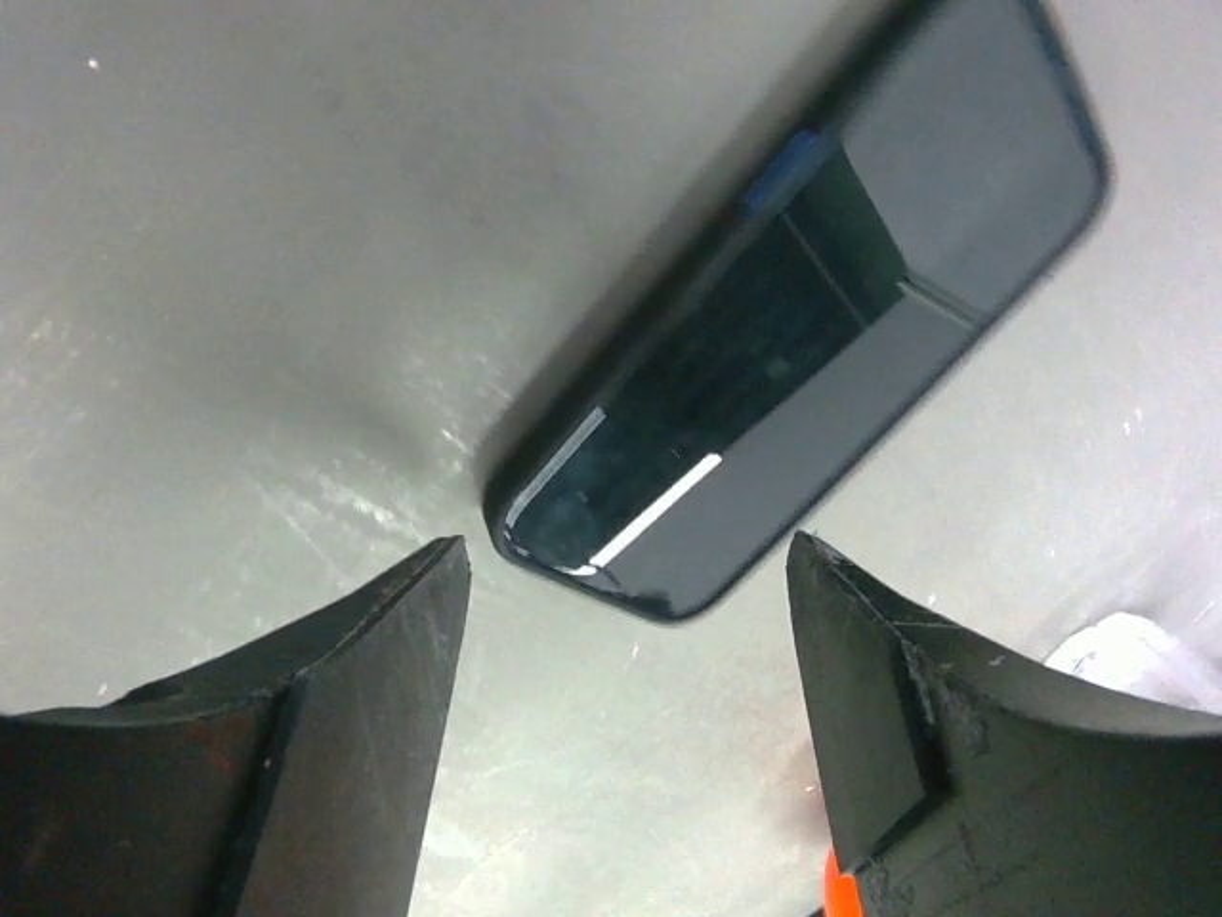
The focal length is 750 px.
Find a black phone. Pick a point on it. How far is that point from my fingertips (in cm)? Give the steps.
Where the fingertips would meet: at (625, 556), depth ≈ 14.9 cm
Black phone: at (940, 176), depth ≈ 15.0 cm
Forward = object depth - fingertip depth = 15.0 - 14.9 = 0.1 cm
Right of the fingertips ≈ 6.4 cm
Down from the fingertips ≈ -7.6 cm
Straight-line distance = √(forward² + right² + down²) = √(0.1² + 6.4² + (-7.6)²) = 9.9 cm
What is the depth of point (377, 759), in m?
0.097
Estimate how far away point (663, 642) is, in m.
0.223
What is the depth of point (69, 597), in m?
0.149
